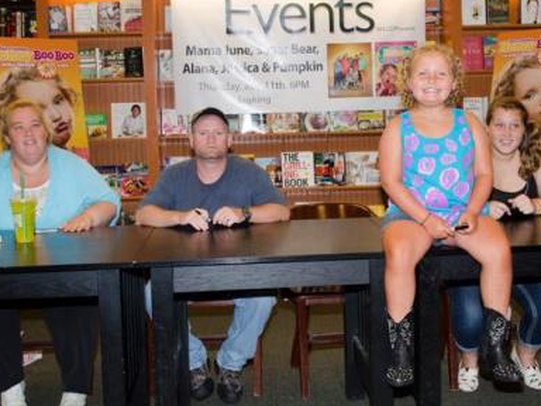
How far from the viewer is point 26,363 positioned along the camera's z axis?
414 centimetres

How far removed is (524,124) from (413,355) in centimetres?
116

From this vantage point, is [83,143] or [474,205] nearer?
[474,205]

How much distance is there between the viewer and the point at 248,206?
3.55 metres

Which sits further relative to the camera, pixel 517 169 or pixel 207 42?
pixel 207 42

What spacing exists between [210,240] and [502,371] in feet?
3.41

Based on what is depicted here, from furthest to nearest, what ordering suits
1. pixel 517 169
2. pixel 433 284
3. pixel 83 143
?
1. pixel 83 143
2. pixel 517 169
3. pixel 433 284

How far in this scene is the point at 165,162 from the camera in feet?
19.8

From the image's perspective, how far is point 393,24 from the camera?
582 centimetres

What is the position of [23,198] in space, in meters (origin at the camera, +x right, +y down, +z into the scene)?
(-0.89, -0.02, 3.26)

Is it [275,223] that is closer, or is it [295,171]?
[275,223]

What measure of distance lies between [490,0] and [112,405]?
171 inches

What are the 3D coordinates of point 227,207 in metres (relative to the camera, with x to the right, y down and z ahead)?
(-0.16, 0.02, 3.35)

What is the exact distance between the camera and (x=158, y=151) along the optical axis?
5.95 m

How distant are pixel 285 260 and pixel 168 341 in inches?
17.4

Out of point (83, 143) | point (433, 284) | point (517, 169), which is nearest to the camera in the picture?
point (433, 284)

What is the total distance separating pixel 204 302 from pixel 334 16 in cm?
288

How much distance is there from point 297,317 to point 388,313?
94 centimetres

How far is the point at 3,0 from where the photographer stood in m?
7.22

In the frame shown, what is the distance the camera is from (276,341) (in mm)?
4452

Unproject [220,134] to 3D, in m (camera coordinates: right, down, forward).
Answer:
(-0.19, -0.27, 3.49)

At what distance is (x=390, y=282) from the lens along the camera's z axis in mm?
2575

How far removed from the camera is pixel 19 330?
337 cm
